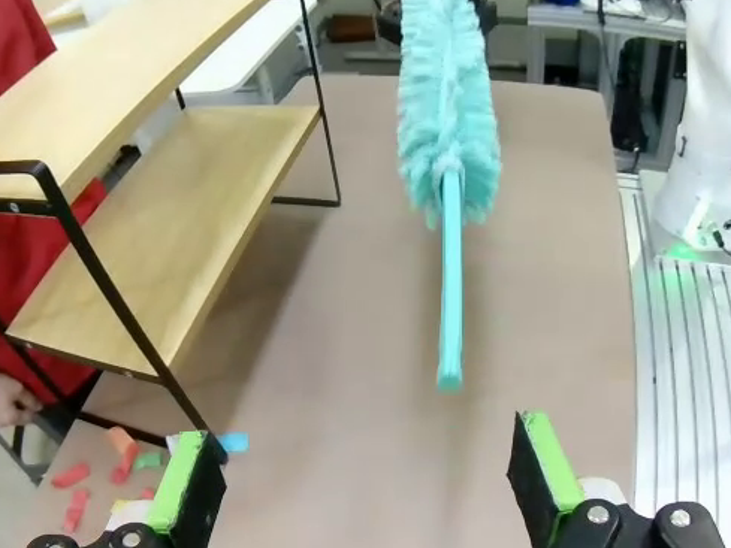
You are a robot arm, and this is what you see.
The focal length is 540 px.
how far away is the shelf at (144, 85) from the camera in this shot -> 34.2 cm
What's the depth of point (383, 235) in this frame? -> 71.4 cm
Check which of point (480, 169) and point (621, 57) is farther from the camera. -> Point (621, 57)
How far back from the lens is the duster at (449, 115)? -> 34.6 cm
Guess how far point (90, 82) is from the lens. -> 36.8 cm
Determine whether point (14, 406) is positioned farther from the camera than point (464, 403). (Y/N) -> Y
In this picture, how far from the camera is point (434, 290)? -> 63.8 cm
